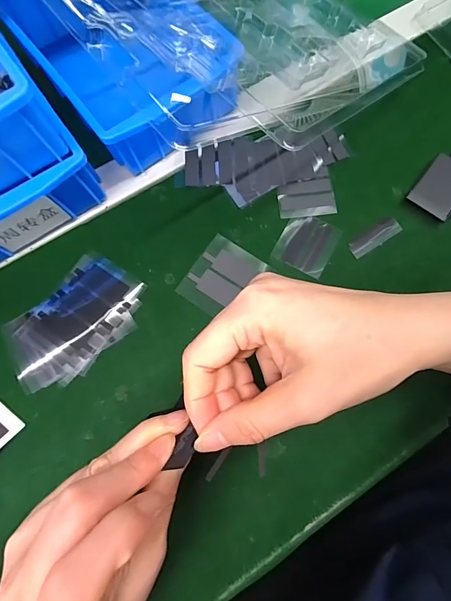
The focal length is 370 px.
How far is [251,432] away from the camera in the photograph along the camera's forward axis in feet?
0.55

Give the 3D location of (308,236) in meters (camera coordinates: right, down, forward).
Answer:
(0.072, -0.056, 0.306)

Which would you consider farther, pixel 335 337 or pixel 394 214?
pixel 394 214

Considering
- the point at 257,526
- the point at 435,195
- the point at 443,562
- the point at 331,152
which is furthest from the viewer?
the point at 331,152

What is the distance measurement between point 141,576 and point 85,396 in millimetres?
142

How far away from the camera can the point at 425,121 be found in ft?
1.08

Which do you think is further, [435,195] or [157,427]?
[435,195]

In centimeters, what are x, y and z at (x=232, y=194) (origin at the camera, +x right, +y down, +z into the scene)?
(0.7, -9.6, 32.3)

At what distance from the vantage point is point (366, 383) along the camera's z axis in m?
0.15

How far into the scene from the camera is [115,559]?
0.14 meters

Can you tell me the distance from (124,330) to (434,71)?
39.1cm

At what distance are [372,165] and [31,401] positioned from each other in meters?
0.34

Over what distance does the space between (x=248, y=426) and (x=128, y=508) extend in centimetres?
5.4

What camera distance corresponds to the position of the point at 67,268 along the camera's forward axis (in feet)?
1.07

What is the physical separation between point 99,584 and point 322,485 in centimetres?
17.6

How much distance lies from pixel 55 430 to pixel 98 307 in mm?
95

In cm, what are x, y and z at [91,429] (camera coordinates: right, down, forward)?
(-9.6, 9.4, 29.2)

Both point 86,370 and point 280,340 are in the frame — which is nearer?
point 280,340

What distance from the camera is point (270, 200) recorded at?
31.8 cm

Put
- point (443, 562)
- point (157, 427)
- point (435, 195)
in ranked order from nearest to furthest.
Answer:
point (157, 427), point (443, 562), point (435, 195)

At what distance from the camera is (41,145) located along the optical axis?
0.824 ft

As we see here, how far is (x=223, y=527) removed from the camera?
269 millimetres

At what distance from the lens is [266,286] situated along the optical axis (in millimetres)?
168
